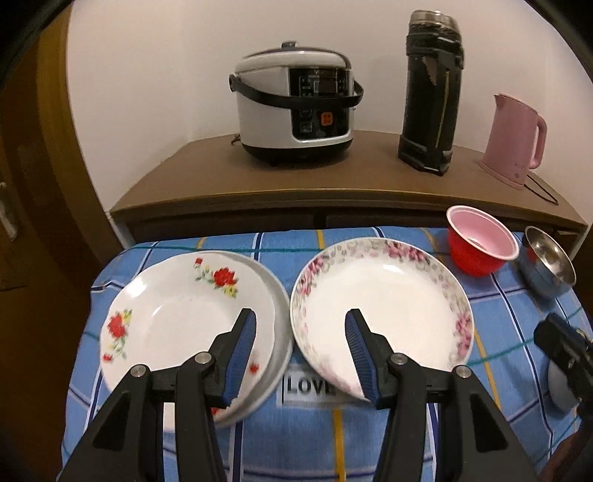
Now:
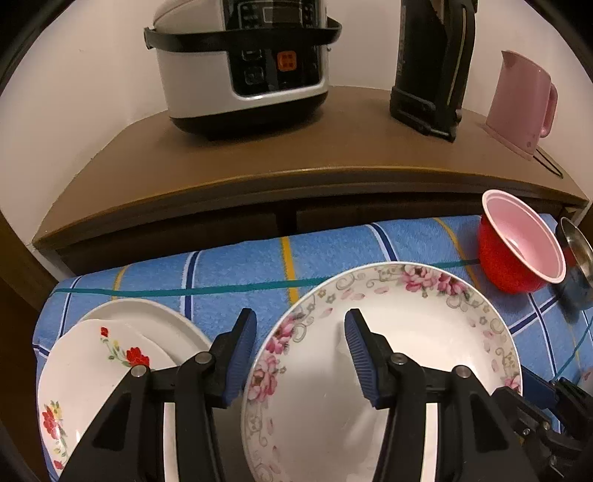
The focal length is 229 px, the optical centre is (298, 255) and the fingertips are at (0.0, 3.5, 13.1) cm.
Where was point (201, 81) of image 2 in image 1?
[272, 125]
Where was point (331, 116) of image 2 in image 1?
[354, 157]
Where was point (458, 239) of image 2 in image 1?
[435, 239]
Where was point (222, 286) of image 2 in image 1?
[280, 248]
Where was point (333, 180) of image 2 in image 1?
[351, 197]
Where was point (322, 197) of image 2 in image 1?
[343, 207]
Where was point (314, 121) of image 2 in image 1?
[342, 159]
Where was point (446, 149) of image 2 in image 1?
[436, 181]
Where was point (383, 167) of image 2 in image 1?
[386, 190]
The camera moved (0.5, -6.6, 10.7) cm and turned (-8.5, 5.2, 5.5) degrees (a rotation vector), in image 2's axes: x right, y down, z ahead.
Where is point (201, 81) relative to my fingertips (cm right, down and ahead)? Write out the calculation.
Same point in image 1: (272, 125)
Lens distortion: too large to triangulate
Estimated depth ≈ 15.0 cm
Right of the camera ≈ -9.0 cm
Down from the camera ≈ -16.1 cm
Offset = (right, down, depth) - fingertips = (-9.0, -16.1, 15.0) - (0.0, 3.5, 13.1) = (-9.0, -19.6, 1.9) cm
Between the fingers? no
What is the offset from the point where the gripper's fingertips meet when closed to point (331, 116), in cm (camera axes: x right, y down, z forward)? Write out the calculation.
Same point in image 1: (354, 157)
Lens distortion: too large to triangulate
Estimated depth ≈ 25.8 cm
Right of the camera ≈ 4.3 cm
Down from the camera ≈ -18.2 cm
Offset = (right, down, depth) - fingertips = (4.3, -18.2, 25.8) - (0.0, 3.5, 13.1) = (4.3, -21.7, 12.7) cm
Between the fingers? no
